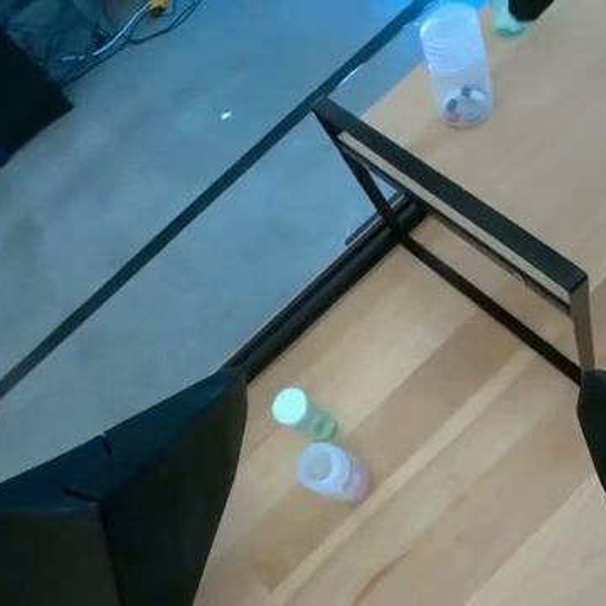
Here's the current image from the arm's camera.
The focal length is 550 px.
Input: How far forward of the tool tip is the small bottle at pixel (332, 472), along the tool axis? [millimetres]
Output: 199 mm
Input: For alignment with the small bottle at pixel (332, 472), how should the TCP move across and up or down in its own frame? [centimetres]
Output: Left: 3.0 cm and down: 16.6 cm
